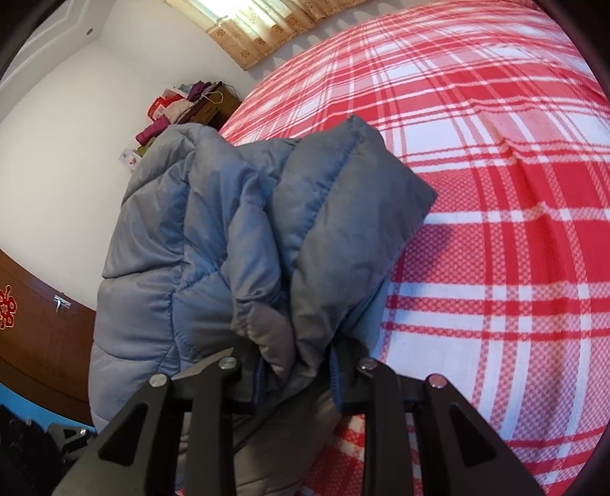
<question>Can you see whether the point at column 157, row 277 or the point at column 324, row 195 is farther from the camera?</question>
<answer>the point at column 157, row 277</answer>
<question>Tell me how far into the scene the point at column 246, row 229 sits, measured from the camera. Answer in inches.</question>
<answer>4.2 inches</answer>
<question>Estimate the true distance between the point at column 443, row 223 and the point at column 324, row 195. Answer in inches.</question>
<answer>3.1 inches</answer>
<question>What is the depth value of the point at column 443, row 223, in inches?</question>
<answer>4.7 inches</answer>
<question>What is the distance between the camera and the point at column 220, row 181, in inches?</question>
<answer>4.5 inches</answer>
